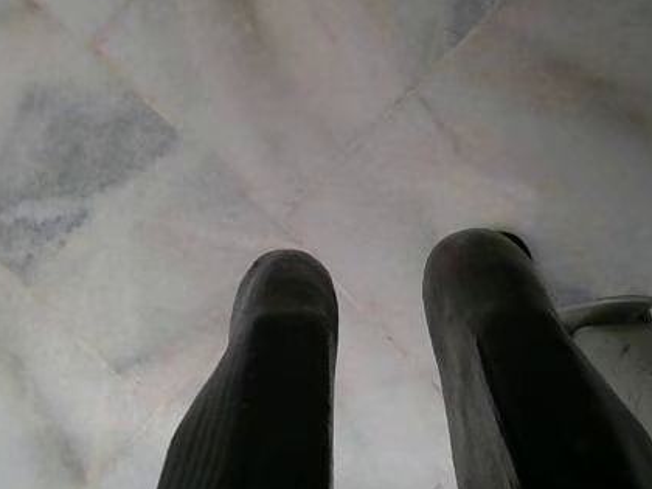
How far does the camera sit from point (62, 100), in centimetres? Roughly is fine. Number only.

69

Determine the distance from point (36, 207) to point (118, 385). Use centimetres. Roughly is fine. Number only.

22

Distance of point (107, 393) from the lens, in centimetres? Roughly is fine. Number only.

72

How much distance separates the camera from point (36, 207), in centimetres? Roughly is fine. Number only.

71

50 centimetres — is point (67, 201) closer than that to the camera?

no

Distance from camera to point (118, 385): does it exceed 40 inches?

no

